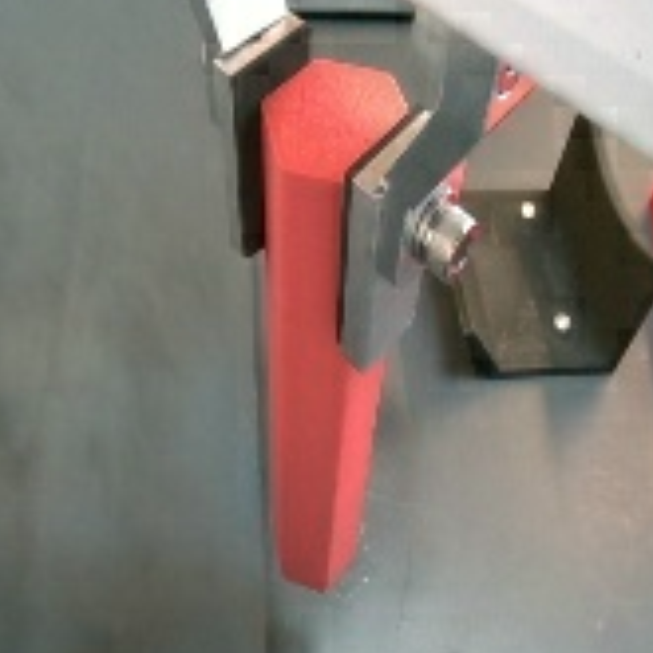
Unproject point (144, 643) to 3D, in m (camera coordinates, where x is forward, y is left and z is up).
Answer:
(0.231, 0.071, -0.093)

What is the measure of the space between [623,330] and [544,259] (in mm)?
69

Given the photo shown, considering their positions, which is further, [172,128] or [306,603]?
[172,128]

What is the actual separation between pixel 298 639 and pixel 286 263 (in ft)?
0.652

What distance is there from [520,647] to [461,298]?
14.6 centimetres

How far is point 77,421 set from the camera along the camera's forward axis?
9.68 inches

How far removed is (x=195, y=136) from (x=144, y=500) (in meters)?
0.205

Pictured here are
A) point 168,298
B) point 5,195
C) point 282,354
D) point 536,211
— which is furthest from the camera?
point 536,211

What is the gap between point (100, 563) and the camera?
23.0cm

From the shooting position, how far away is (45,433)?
0.764 feet

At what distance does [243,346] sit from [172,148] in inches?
3.98

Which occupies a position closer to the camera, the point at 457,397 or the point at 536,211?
the point at 457,397

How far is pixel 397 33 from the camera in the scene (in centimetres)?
55.4

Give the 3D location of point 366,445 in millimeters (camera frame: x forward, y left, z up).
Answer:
(190, -12, -28)

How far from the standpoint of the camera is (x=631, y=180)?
482mm

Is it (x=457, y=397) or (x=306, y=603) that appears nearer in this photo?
(x=306, y=603)

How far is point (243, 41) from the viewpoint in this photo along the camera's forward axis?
0.132 m

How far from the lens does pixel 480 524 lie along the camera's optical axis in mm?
334

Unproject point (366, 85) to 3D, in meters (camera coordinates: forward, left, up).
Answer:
(0.140, -0.009, 0.040)

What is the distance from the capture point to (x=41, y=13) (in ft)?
1.068

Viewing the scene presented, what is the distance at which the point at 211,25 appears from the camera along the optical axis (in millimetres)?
128

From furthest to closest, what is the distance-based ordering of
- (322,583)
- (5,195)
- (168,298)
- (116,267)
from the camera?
1. (168,298)
2. (116,267)
3. (5,195)
4. (322,583)

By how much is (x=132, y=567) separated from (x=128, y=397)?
0.196ft
